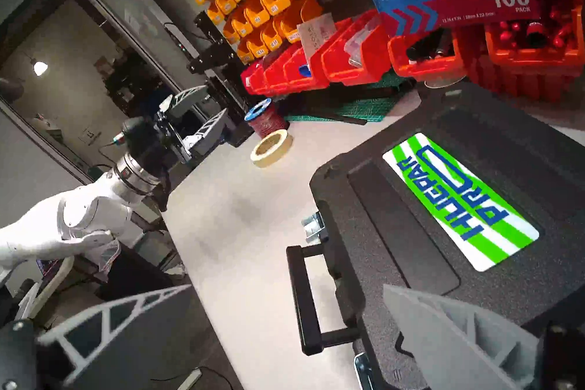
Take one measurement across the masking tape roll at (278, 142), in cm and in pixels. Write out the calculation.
Physical size: about 11.1 cm
Edges: (253, 163), (289, 134)
Apparent size = sqrt((289 - 253)^2 + (163 - 134)^2) = 46 px
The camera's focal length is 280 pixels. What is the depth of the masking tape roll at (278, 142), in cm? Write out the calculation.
Depth = focal length * physical size / apparent size = 280 * 11.1 / 46 = 67.6 cm
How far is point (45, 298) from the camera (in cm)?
165.8
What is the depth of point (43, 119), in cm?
425.9
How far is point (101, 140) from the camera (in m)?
4.722
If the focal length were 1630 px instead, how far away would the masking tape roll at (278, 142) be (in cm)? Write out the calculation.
Depth = focal length * physical size / apparent size = 1630 * 11.1 / 46 = 393.3 cm
